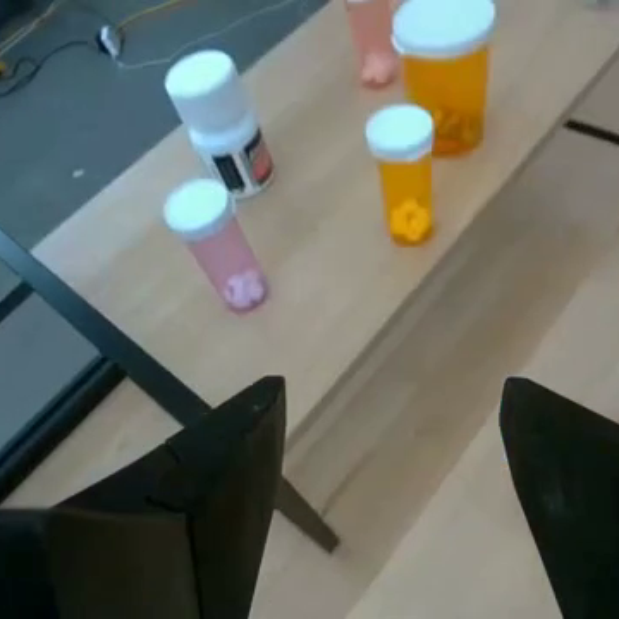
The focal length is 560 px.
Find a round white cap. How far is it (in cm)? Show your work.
Location: (200, 208)
Endpoints: (169, 226), (227, 191)
Apparent span = √((227 - 169)² + (226 - 191)²) = 68 px
True span ≈ 2.7 cm
Distance from the camera = focal length × true span / apparent span = 560 × 2.7 / 68 = 22.2 cm
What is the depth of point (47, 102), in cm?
205.1
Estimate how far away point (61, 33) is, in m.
2.327
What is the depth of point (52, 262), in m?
0.303
